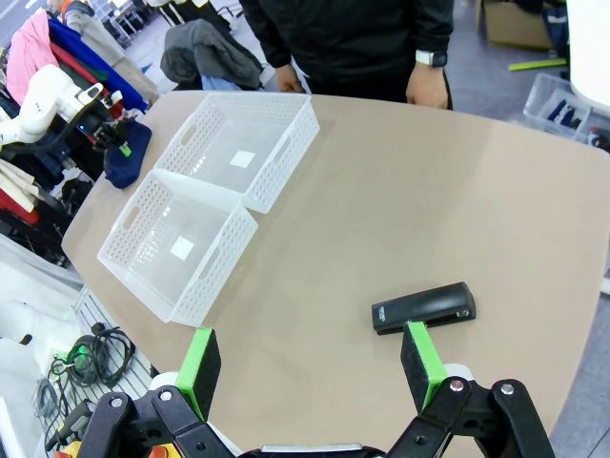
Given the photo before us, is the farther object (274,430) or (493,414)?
(274,430)

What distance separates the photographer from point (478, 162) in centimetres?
44.7

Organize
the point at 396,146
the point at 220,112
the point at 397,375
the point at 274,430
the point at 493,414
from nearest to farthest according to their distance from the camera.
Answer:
the point at 493,414
the point at 397,375
the point at 274,430
the point at 396,146
the point at 220,112

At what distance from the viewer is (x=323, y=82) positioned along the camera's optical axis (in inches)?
29.29

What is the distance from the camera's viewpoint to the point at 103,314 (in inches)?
32.94

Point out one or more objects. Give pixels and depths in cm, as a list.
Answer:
- stapler (424, 306): 35.2 cm

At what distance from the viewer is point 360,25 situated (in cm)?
57.9

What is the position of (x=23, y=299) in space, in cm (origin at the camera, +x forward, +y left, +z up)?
(137.5, 149.9, -33.7)

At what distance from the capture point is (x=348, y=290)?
0.446m

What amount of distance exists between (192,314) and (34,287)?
1.677 m

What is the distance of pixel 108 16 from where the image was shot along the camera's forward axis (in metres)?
4.125

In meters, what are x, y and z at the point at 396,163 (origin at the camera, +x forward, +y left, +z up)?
(0.506, -0.137, 0.109)

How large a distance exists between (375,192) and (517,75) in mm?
1764

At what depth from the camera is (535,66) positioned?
1536mm

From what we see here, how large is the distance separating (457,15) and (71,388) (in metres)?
3.005

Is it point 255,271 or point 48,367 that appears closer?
point 255,271

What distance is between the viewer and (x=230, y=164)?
0.667 m

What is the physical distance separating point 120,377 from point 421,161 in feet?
2.647
